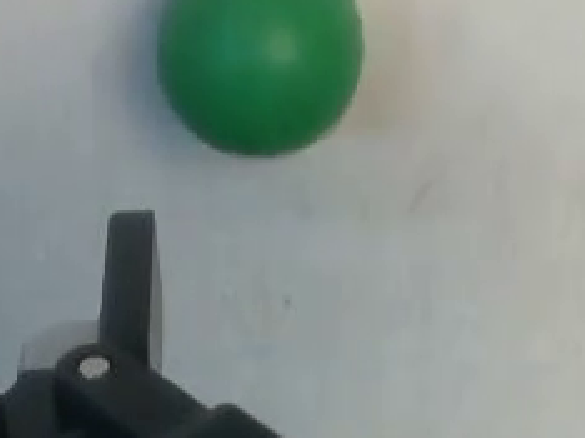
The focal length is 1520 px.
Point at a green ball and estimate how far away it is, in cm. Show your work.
Position in the image: (261, 41)
Endpoints: (158, 45), (363, 45)
Size in pixels = 363 − 158 = 205 px
True size ≈ 4.2 cm
Depth = focal length × true size / size in pixels = 1520 × 4.2 / 205 = 31.1 cm
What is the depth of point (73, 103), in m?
0.349
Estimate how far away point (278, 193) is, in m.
0.363
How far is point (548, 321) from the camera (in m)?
0.386
